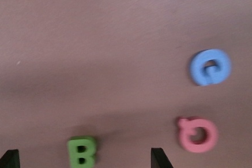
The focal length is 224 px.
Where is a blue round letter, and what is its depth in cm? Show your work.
Location: (210, 67)
Edge pixels: (189, 70), (230, 64)
Size in pixels = sqrt((230 - 189)**2 + (70 - 64)**2) = 41 px
True size ~ 3.4 cm
Depth = focal length * true size / size in pixels = 224 * 3.4 / 41 = 18.6 cm
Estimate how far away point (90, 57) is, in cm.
19.9
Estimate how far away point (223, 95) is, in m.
0.201
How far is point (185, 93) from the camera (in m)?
0.201
